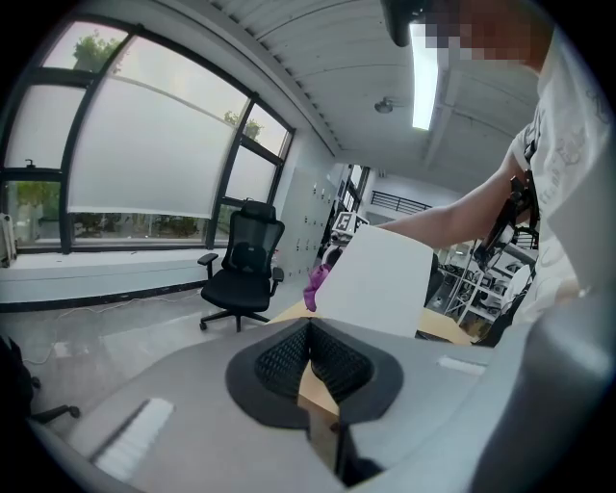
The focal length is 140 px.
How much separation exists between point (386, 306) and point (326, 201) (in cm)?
252.5

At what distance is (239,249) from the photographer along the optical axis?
1290 millimetres

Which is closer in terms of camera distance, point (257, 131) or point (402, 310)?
point (402, 310)

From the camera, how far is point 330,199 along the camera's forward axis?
2.655 m

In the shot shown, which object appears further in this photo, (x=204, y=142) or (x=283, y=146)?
(x=283, y=146)

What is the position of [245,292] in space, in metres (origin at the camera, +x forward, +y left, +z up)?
(1.066, 0.487, -0.370)

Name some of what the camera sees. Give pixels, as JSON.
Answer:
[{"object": "shade", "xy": [149, 135]}, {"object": "cloth", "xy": [315, 286]}]

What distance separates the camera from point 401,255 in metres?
0.197

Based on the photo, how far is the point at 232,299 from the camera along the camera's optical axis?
36.25 inches

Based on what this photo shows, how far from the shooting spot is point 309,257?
106.80 inches

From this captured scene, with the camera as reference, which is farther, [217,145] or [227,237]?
[227,237]

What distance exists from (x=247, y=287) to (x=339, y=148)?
3.398 meters

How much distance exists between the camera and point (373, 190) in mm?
4713

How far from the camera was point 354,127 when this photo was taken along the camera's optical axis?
2085mm

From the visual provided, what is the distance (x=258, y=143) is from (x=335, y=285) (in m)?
2.269

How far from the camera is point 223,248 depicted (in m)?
1.885

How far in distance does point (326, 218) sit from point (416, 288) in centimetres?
266.6

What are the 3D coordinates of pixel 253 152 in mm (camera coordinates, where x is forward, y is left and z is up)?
(1803, 774, 1327)
